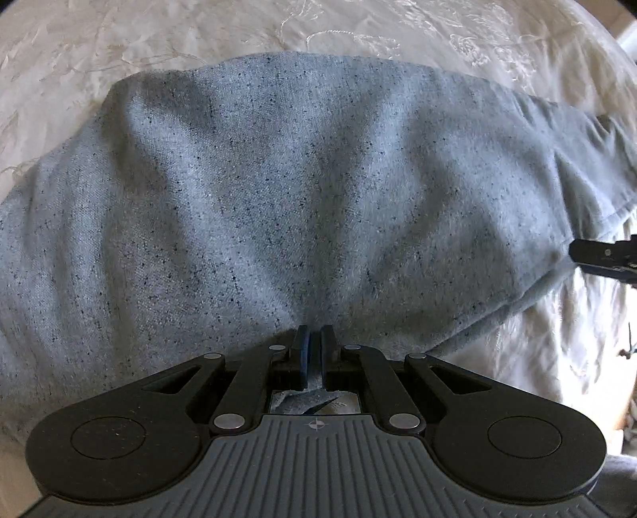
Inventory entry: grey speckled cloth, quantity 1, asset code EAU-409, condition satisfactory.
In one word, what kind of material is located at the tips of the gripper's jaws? Fabric
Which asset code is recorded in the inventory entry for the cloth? EAU-409
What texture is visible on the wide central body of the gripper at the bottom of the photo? It has a series of parallel raised ridges.
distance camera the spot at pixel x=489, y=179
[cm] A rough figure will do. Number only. 17
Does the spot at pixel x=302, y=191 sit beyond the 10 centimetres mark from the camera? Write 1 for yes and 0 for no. 1
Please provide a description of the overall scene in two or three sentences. A large piece of grey cloth lies in loose folds over a pale, shiny cover. A dark gripper with two jaws occupies the bottom of the view, its tips meeting at the edge of the cloth. Part of another black device is visible at the right-hand side.
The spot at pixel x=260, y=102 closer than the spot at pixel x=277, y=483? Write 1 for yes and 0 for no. 0
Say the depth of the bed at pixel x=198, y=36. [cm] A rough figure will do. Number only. 18
